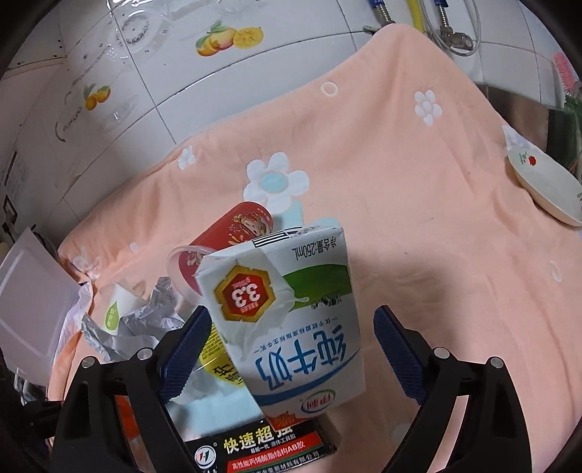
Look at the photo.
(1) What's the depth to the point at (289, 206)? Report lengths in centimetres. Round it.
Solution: Depth: 31 cm.
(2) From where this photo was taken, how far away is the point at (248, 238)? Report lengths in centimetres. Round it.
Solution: Roughly 20 cm.
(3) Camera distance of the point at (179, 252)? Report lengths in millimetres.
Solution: The depth is 176 mm.
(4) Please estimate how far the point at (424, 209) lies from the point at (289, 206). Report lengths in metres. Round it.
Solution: That's roughly 0.18 m.
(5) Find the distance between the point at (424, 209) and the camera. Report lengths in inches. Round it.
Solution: About 8 in from the camera.
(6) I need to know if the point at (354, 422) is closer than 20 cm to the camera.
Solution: yes
